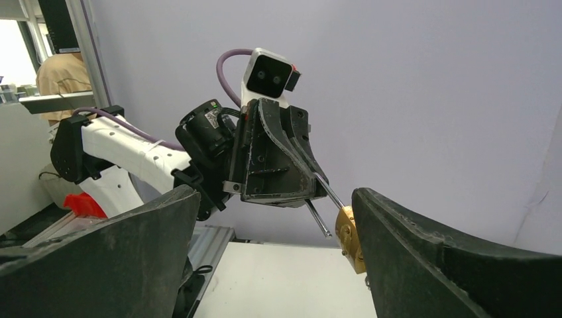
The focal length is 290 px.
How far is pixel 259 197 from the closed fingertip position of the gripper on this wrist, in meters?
0.096

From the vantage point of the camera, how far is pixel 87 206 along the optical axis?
2.985 ft

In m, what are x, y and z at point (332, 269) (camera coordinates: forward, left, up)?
(0.685, -0.129, -0.270)

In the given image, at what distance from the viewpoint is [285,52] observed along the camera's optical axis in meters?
0.622

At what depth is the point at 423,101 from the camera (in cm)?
61.6

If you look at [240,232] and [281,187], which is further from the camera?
[240,232]

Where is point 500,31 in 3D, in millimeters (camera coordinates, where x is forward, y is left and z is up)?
(545, -427, 243)

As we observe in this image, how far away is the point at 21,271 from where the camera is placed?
48 millimetres

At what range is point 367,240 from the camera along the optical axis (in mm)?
124

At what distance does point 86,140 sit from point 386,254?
1.552 feet

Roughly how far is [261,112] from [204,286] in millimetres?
532

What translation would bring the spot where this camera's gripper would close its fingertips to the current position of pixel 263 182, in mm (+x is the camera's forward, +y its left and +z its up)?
(111, 12, -4)

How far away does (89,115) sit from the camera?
0.444m

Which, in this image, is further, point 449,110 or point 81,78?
point 81,78

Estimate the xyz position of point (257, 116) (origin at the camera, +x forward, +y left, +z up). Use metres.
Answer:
(0.277, 0.021, 0.040)

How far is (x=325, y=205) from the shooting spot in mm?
759

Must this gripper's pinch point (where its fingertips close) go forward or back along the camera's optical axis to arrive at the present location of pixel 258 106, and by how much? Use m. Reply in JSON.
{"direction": "forward", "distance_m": 0.129}

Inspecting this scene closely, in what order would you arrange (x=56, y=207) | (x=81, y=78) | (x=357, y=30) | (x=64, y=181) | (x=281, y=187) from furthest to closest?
(x=56, y=207) > (x=64, y=181) > (x=81, y=78) > (x=357, y=30) > (x=281, y=187)

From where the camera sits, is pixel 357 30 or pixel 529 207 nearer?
pixel 357 30

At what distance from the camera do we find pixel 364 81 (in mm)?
620

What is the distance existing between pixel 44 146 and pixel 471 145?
281.2 centimetres

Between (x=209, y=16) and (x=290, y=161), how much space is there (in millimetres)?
520

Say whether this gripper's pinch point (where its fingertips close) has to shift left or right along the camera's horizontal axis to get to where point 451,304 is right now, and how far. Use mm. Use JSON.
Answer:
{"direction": "right", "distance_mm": 43}

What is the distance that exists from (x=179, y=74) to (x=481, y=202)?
0.790 metres

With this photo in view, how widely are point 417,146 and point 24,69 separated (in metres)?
3.096

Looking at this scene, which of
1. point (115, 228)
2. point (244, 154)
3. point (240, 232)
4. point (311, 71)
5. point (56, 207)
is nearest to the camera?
point (115, 228)

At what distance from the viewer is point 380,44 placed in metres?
0.587
